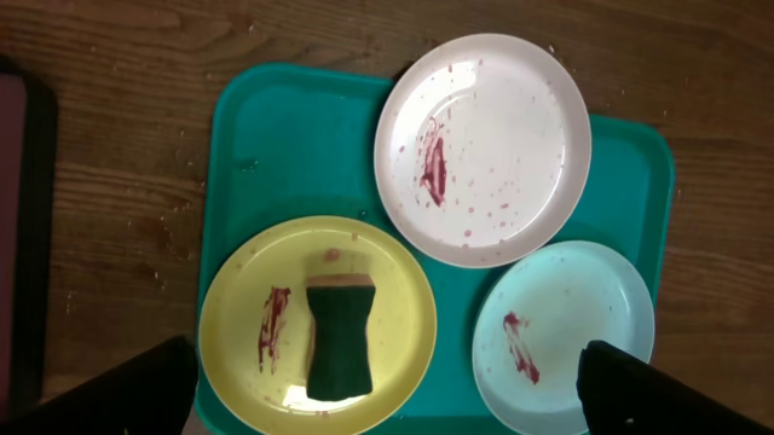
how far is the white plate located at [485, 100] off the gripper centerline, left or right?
0.080 m to the right
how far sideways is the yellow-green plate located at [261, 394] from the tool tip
0.105 m to the left
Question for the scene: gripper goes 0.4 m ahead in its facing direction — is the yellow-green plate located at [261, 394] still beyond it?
no
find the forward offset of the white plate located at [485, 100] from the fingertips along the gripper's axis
0.262 m
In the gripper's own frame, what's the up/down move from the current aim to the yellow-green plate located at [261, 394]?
0.201 m down
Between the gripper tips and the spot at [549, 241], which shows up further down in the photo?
the gripper tips
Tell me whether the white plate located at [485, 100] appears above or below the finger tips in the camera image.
above
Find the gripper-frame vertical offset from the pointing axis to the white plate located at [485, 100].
0.018 m up
